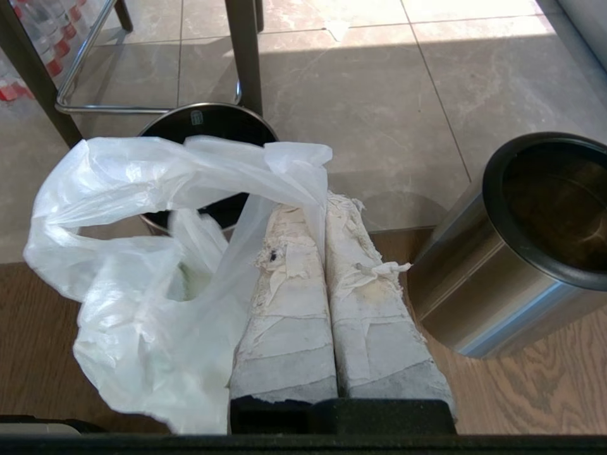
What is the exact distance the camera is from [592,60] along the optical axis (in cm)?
106.7

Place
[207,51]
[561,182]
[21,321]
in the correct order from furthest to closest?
1. [207,51]
2. [21,321]
3. [561,182]

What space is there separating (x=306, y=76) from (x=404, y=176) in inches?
14.09

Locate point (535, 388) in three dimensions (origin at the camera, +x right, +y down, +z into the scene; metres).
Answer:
(0.382, 0.265, 0.686)

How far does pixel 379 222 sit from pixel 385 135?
224 mm

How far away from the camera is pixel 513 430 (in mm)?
657

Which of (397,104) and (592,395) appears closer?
(592,395)

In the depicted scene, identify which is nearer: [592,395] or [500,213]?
[500,213]

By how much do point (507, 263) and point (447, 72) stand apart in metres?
0.678

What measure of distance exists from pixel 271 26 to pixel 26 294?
0.864m

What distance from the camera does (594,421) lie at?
0.668 metres

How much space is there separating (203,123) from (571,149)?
0.475 meters

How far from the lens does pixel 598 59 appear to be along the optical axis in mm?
1055

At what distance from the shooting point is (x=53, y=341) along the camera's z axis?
26.24 inches

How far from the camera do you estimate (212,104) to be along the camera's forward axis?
53.8 centimetres

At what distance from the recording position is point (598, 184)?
0.523 m

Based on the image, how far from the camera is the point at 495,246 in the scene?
20.06 inches

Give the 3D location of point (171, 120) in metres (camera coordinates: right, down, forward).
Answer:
(-0.180, -0.146, 0.546)

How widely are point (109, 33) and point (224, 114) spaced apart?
29.32 inches

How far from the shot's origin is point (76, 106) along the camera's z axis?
2.355 feet

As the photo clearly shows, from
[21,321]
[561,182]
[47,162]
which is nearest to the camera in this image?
[561,182]

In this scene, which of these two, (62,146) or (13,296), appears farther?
(62,146)

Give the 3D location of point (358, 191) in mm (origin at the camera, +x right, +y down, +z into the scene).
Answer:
(112, -73, 844)
